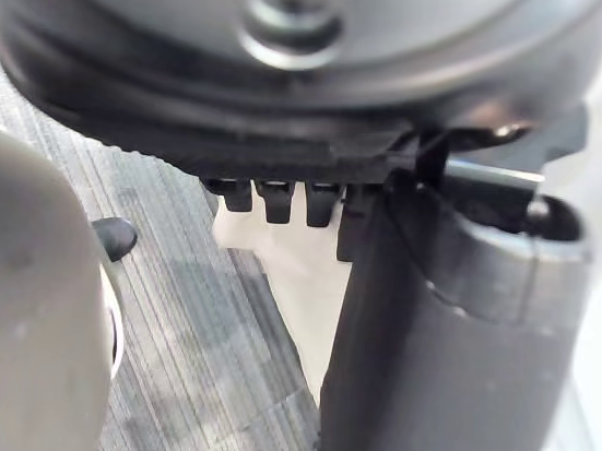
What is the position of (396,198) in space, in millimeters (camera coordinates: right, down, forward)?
(17, -5, 56)

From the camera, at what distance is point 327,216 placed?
4.50 inches

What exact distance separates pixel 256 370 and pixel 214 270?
19.6 centimetres

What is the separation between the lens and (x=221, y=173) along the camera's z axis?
0.075 metres

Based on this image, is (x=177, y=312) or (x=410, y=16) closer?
(x=410, y=16)

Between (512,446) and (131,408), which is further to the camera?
(131,408)

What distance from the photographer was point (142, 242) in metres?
0.537

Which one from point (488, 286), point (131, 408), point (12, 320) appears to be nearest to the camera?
point (488, 286)

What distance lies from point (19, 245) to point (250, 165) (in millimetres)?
87

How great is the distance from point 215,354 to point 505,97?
0.592 m

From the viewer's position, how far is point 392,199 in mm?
56

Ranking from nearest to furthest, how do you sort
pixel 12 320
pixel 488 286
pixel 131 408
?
pixel 488 286 < pixel 12 320 < pixel 131 408

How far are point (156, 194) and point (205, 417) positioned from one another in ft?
1.260

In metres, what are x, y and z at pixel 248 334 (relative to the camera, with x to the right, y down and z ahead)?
(-0.094, 0.197, 0.580)

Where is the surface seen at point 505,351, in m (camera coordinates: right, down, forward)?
(0.026, 0.016, 0.041)

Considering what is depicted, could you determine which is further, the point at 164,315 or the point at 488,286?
the point at 164,315

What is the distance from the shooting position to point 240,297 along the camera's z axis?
1.908 ft

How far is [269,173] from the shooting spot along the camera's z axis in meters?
0.072

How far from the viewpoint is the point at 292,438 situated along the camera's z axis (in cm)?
58.8

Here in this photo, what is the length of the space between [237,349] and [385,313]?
575mm

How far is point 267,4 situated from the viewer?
42 mm

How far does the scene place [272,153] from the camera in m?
0.061

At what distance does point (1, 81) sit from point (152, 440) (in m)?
0.600
